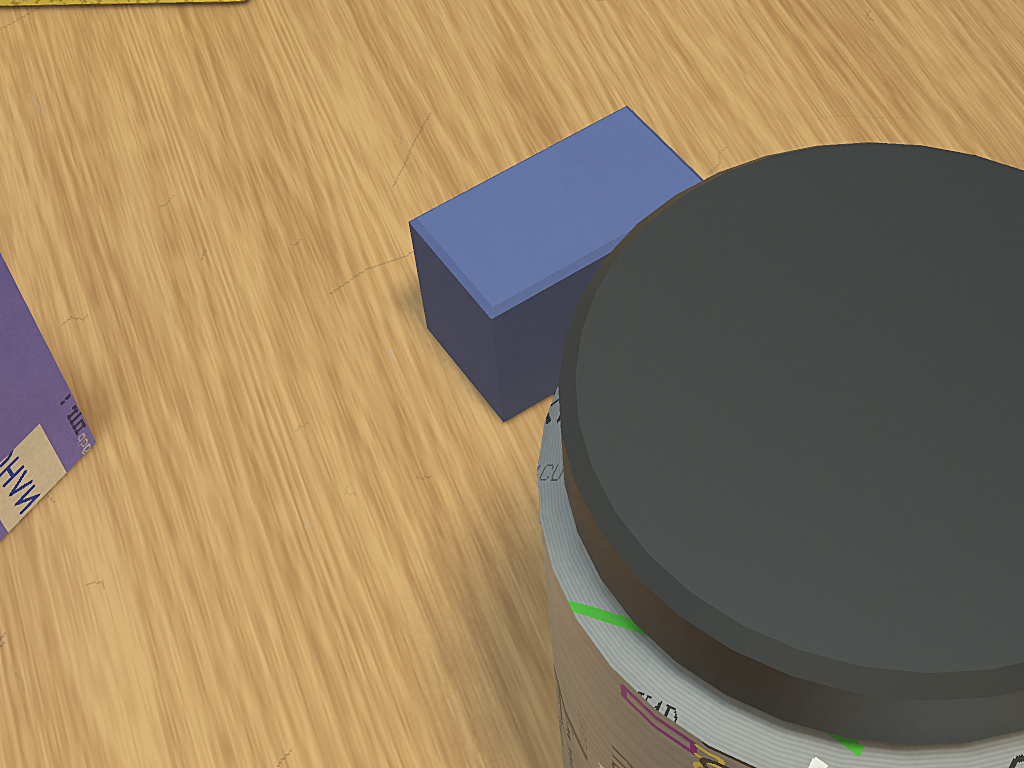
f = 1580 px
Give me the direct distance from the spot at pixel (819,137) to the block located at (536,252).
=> 9.3 cm
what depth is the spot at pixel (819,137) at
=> 35.0 cm
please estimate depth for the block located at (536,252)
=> 29.0 cm
